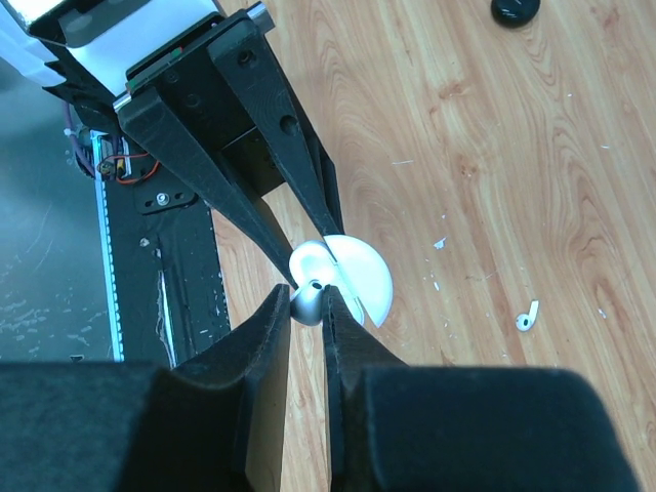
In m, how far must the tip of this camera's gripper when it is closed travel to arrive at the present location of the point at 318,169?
0.080

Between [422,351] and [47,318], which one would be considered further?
[47,318]

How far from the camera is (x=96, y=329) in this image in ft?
1.384

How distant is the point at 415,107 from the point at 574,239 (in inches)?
8.17

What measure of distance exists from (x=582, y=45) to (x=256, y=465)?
1.683ft

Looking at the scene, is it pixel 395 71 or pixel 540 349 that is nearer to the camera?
pixel 540 349

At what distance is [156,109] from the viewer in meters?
0.160

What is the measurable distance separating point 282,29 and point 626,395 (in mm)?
515

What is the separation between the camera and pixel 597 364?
1.182ft

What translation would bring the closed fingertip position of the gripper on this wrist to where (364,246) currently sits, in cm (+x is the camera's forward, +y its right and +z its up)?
(2.2, 2.3, 1.8)

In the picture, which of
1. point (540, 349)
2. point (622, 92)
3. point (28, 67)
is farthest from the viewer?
point (622, 92)

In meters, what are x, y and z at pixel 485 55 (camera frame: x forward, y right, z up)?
(0.428, 0.174, 0.203)

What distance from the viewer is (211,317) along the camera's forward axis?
1.352ft

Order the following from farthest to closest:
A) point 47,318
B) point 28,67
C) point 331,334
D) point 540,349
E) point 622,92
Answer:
point 47,318, point 622,92, point 540,349, point 28,67, point 331,334

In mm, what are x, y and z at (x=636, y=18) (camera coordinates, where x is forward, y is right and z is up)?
(415, 326, 235)

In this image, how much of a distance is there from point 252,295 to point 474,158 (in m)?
0.268

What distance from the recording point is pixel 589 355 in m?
0.362

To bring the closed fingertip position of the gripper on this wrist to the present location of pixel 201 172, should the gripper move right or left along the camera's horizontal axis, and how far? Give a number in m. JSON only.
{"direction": "left", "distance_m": 0.050}

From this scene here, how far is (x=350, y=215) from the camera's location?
0.414 meters

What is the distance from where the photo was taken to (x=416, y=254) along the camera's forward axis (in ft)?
1.308

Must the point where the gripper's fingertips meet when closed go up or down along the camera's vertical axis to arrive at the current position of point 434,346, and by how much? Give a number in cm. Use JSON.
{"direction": "down", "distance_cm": 7.9}

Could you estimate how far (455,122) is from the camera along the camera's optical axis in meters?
0.419

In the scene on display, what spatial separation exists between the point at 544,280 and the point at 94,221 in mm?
478

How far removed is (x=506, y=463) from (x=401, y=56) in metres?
0.473

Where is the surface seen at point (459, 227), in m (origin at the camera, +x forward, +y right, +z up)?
(0.398, 0.135, 0.016)

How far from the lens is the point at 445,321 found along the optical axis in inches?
15.10

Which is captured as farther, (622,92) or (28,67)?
(622,92)
